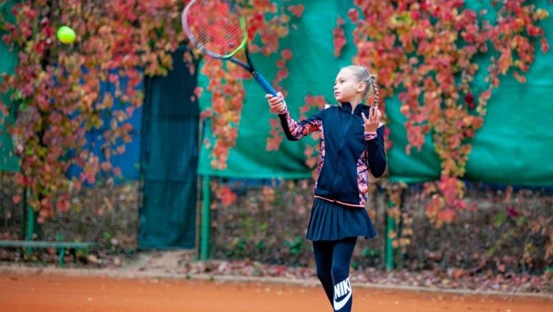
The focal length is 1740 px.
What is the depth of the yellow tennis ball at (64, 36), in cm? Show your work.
Edge pixels: (56, 34), (76, 34)
Physical span ~ 16.1 cm
Span in the image = 76 - 56 = 20 px
Distance = focal length * physical span / span in the image = 1740 * 16.1 / 20 = 1400.7 cm
